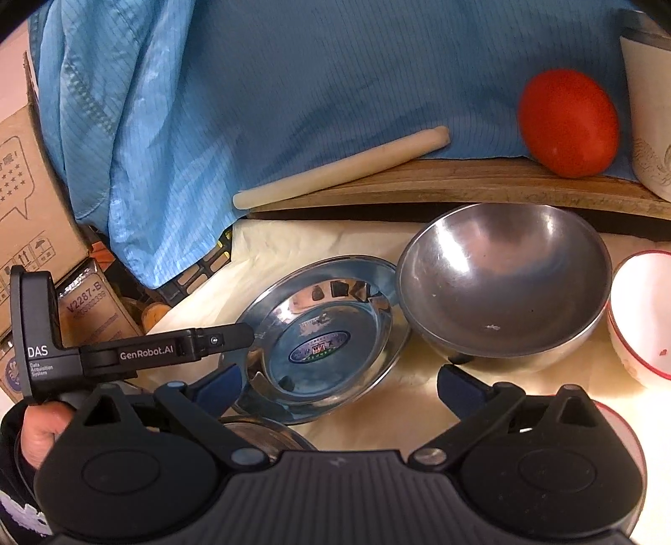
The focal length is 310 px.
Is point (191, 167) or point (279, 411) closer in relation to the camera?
point (279, 411)

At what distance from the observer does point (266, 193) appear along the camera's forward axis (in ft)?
1.02

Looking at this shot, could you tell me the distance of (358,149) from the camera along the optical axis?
284 mm

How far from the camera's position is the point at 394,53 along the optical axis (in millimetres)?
196

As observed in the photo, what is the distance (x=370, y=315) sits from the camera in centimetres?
23.5

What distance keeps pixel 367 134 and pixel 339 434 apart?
26.0 cm

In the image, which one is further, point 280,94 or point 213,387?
point 280,94

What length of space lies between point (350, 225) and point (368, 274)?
8.8 cm

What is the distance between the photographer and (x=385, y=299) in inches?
8.74

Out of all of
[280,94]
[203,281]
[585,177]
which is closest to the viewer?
[585,177]

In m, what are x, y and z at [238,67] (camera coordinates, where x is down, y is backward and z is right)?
(-0.228, -0.242, -0.105)

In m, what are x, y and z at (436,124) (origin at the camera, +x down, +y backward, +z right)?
(-0.145, -0.233, 0.084)

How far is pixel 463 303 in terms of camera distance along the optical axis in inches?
7.16

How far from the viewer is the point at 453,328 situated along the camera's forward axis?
16.6 centimetres

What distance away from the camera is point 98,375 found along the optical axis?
0.460 ft

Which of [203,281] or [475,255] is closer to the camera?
[475,255]

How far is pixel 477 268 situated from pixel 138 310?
379 millimetres

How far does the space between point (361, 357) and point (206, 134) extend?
289mm

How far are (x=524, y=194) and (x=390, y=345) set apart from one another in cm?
13.0

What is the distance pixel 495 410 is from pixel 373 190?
206 mm

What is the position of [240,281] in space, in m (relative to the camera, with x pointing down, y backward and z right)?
(-0.011, -0.365, -0.123)

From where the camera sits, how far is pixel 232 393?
0.11 metres

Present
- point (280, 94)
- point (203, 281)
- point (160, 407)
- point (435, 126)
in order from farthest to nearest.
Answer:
point (203, 281) > point (280, 94) > point (435, 126) > point (160, 407)
